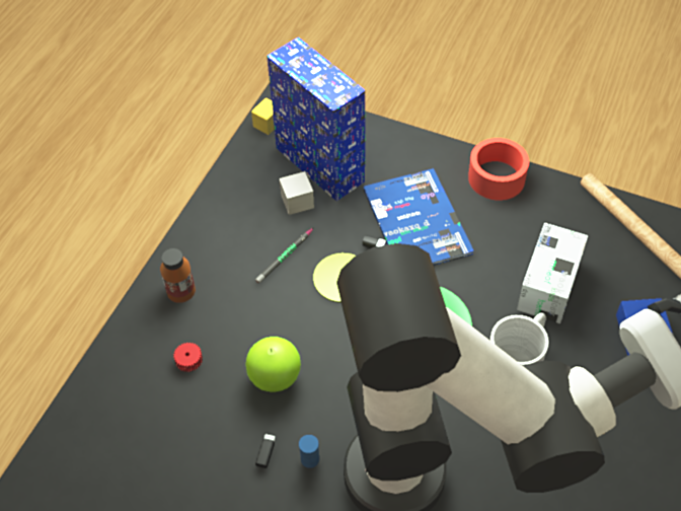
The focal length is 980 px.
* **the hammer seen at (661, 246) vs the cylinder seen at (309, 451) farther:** The hammer
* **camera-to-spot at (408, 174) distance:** 163 centimeters
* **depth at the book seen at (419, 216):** 158 centimeters
